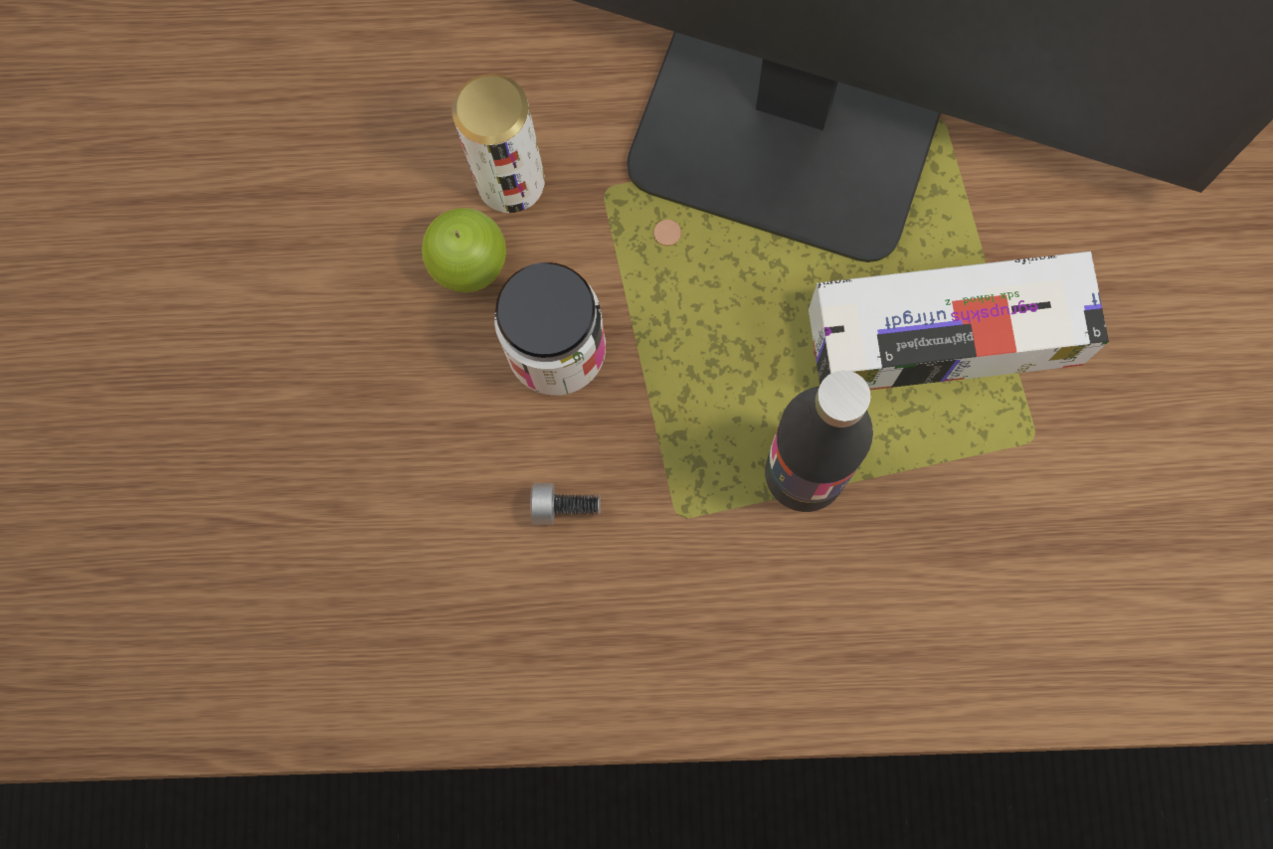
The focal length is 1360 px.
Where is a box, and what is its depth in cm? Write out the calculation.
Location: (960, 321)
Edge pixels: (814, 339), (1101, 306)
Span in the image = sqrt((1101 - 814)**2 + (339 - 306)**2) = 289 px
True span ~ 20.4 cm
Depth = focal length * true span / span in the image = 1360 * 20.4 / 289 = 96.0 cm
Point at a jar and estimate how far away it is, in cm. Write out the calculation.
Location: (550, 328)
Edge pixels: (500, 341), (601, 316)
Span in the image = sqrt((601 - 500)**2 + (341 - 316)**2) = 104 px
True span ~ 7.1 cm
Depth = focal length * true span / span in the image = 1360 * 7.1 / 104 = 92.8 cm
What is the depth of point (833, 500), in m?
0.998
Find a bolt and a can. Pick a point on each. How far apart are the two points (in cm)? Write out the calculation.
Bolt: pixel (558, 504), depth ~ 98.8 cm
Can: pixel (499, 142), depth ~ 93.4 cm
Gap across the image ~ 25.4 cm
Depth gap = 98.8 - 93.4 = 5.4 cm
Distance = sqrt(gap across the image**2 + depth gap**2) = sqrt(25.4**2 + 5.4**2) = 26.0 cm
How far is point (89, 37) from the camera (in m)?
1.104
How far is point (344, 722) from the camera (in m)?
0.976
